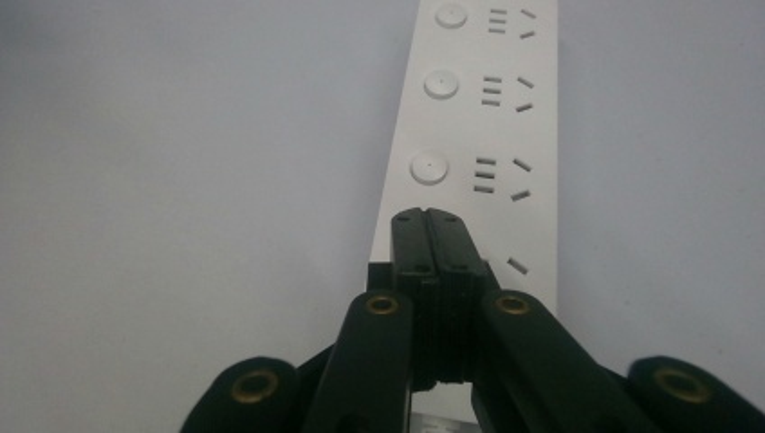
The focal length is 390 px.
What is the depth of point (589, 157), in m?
0.193
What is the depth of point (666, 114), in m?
0.202
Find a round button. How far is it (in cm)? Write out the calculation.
Pixel: (428, 166)
Opposite edges: (413, 175), (447, 158)
Apparent size = √((447 − 413)² + (175 − 158)²) = 38 px
True size ≈ 1.5 cm
Distance from the camera = focal length × true size ÷ apparent size = 390 × 1.5 ÷ 38 = 15.4 cm
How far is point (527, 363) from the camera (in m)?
0.055
